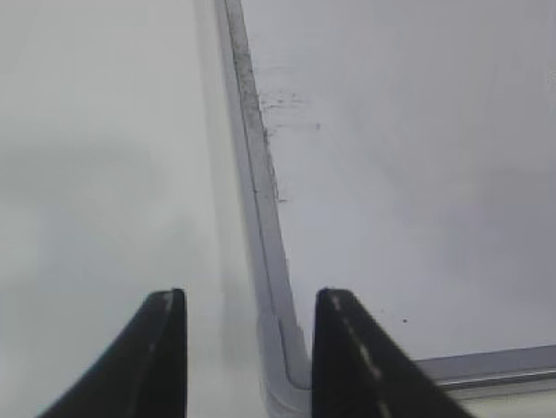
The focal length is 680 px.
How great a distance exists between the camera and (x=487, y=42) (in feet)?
1.441

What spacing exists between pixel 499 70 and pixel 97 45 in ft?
0.846

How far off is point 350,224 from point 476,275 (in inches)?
2.62

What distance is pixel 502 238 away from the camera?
1.191 ft

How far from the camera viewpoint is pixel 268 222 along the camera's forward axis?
36.3 centimetres

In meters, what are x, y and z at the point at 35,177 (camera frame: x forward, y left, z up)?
(0.383, 0.139, 0.018)

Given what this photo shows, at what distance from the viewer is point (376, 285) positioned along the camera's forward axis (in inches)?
13.62

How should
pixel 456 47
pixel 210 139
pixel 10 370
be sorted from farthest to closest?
pixel 456 47 > pixel 210 139 > pixel 10 370

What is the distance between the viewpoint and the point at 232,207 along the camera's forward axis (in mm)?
376

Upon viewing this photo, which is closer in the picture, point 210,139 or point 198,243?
point 198,243

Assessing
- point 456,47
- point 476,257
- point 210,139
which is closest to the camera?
point 476,257

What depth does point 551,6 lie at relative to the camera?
459 millimetres

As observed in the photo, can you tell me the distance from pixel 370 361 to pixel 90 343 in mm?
262

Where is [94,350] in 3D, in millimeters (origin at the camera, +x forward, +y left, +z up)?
(329, 88, -68)

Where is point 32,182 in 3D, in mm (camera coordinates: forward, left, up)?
(381, 140, 15)

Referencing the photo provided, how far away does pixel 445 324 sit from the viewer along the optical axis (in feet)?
1.107

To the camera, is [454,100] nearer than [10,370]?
No

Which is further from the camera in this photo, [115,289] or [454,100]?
[454,100]

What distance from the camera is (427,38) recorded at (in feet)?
1.445

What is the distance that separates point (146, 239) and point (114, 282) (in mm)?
29

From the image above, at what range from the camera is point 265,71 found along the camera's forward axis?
0.422m

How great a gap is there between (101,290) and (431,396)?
0.282 meters

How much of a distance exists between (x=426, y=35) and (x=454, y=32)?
18 mm
